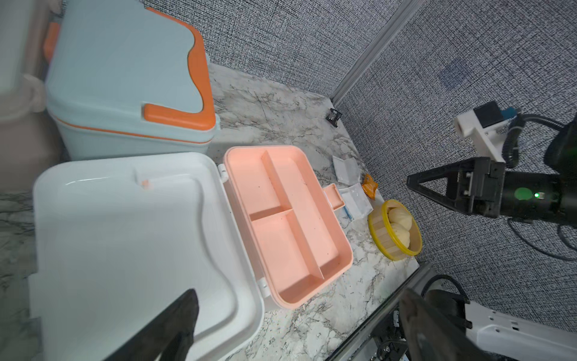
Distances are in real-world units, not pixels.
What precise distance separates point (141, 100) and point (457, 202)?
15.44 inches

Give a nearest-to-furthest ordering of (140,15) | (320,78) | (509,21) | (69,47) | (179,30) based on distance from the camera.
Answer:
1. (69,47)
2. (140,15)
3. (179,30)
4. (509,21)
5. (320,78)

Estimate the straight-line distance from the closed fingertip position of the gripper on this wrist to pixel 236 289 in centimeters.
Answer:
15.3

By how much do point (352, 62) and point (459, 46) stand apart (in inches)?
13.53

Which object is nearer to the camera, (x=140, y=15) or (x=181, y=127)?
(x=181, y=127)

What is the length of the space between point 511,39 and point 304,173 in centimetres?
65.8

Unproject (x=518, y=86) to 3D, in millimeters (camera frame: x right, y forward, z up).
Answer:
(578, 521, 237)

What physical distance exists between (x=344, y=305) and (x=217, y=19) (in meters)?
0.709

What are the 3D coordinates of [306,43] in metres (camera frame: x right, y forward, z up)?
(0.041, 0.670, 0.438)

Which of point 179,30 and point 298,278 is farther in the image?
point 179,30

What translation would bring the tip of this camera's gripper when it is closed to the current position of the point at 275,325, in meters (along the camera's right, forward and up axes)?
(-0.033, 0.238, -0.169)

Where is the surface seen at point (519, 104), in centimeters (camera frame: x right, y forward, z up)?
(58.2, 52.0, 19.3)

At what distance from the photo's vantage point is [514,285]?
0.549 meters

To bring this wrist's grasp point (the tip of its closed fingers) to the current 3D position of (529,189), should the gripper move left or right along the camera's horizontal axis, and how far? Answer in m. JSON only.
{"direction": "right", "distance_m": 0.282}

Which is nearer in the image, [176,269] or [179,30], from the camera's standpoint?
[176,269]

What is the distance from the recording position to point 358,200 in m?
0.610

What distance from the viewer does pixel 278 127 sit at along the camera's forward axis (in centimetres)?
57.7

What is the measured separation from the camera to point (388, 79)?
0.759 metres

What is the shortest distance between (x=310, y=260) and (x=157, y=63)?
1.026 feet

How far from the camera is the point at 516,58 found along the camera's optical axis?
20.43 inches

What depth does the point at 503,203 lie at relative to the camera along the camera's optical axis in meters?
0.254

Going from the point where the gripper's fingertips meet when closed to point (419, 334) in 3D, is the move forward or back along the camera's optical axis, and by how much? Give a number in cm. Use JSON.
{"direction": "back", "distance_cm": 1.7}

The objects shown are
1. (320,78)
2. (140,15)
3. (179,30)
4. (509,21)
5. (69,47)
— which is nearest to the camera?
(69,47)

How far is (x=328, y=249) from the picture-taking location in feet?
1.050

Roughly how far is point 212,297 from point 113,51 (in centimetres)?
27.4

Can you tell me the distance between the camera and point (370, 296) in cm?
47.5

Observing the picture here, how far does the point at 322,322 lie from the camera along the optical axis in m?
0.380
